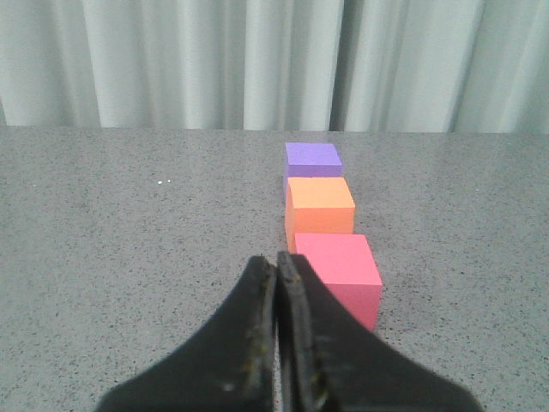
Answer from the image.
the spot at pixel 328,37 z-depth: 0.648 meters.
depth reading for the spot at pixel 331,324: 0.080 meters.
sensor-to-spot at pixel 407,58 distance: 0.704 meters.
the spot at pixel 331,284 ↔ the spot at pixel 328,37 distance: 0.458 meters.
